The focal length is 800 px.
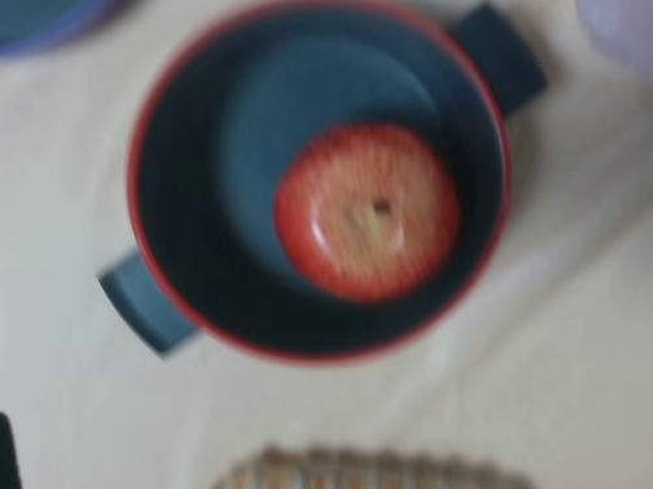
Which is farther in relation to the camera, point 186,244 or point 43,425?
point 43,425

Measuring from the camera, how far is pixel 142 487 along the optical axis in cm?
39.5

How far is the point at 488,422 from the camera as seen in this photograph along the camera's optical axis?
1.286ft

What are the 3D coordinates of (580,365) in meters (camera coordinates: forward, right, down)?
(0.389, 0.122, 0.058)

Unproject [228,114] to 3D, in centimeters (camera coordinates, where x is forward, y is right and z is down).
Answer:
(36.9, -4.5, -6.0)

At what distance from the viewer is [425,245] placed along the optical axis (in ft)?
1.020

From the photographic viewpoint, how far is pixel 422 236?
1.015 ft

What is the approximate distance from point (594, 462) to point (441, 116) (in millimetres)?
185

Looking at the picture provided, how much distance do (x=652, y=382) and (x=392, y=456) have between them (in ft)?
0.425

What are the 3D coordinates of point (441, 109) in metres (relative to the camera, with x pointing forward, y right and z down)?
(0.362, 0.051, -0.061)

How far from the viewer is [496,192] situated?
1.031ft

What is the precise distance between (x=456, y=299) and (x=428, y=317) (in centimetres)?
1.4

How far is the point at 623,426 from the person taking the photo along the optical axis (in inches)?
15.46

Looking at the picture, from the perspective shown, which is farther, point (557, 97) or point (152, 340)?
point (557, 97)

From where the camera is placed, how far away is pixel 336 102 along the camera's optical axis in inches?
14.61

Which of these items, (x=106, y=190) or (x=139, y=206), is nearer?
(x=139, y=206)

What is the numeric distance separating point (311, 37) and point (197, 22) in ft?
0.177

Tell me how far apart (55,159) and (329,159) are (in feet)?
0.480

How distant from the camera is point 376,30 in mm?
332

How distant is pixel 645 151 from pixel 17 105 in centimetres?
29.2

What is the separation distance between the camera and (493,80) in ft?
1.032
